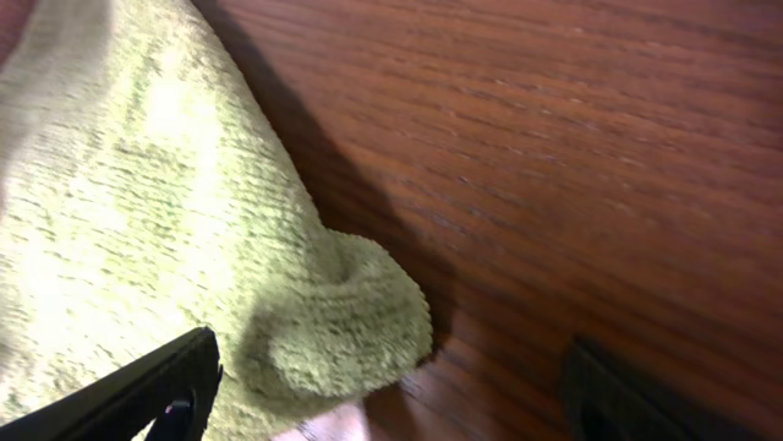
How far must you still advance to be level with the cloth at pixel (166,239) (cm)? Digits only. 5.4
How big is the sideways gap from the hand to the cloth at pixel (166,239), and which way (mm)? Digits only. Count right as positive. -80
